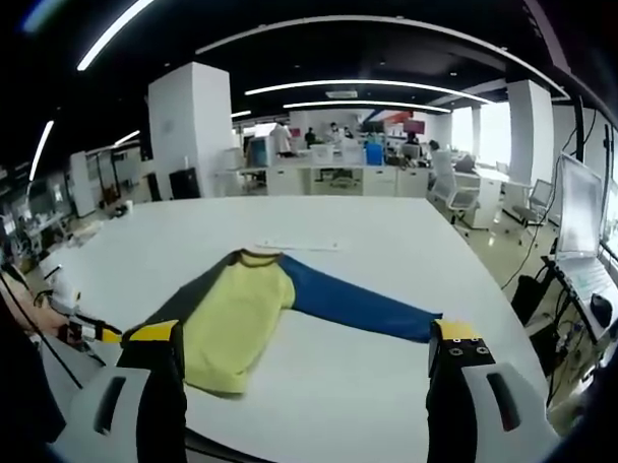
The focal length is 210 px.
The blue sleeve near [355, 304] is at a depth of 1.4 ft.
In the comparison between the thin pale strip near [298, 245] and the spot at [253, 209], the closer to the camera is the thin pale strip near [298, 245].
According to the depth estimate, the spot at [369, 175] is 7.6 ft from the camera.
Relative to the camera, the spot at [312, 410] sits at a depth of 0.8 ft.
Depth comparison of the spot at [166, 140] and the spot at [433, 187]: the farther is the spot at [166, 140].
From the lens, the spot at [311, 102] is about 19.8 ft away.
